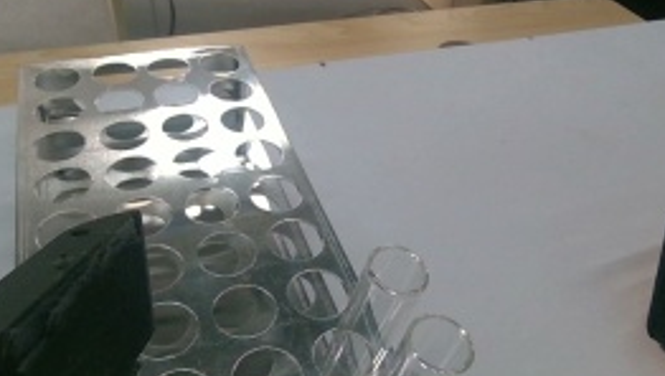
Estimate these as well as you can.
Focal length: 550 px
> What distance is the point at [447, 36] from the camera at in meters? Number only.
0.520
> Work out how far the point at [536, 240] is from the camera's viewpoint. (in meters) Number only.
0.304
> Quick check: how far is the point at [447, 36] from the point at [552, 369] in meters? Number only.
0.355
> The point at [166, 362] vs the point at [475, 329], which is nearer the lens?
point at [166, 362]
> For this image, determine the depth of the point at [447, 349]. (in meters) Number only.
0.115
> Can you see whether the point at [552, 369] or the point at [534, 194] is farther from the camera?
point at [534, 194]
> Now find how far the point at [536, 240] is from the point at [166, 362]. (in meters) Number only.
0.224
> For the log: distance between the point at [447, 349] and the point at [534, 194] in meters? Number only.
0.242
